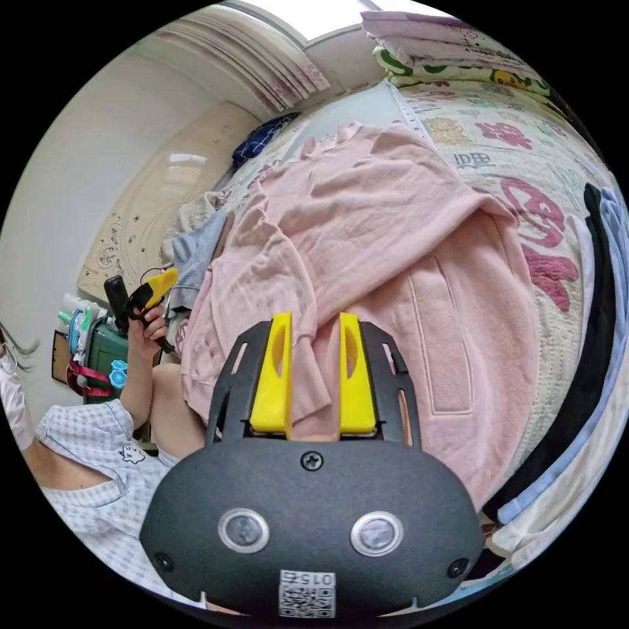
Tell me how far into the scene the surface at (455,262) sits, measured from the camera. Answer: 9.1 in from the camera.
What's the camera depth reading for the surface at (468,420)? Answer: 6.4 in, roughly.
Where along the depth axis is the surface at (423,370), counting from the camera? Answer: Somewhere near 8.1 in.
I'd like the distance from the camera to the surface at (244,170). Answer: Close to 50.9 in.
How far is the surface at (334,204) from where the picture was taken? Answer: 15.6 in, roughly.
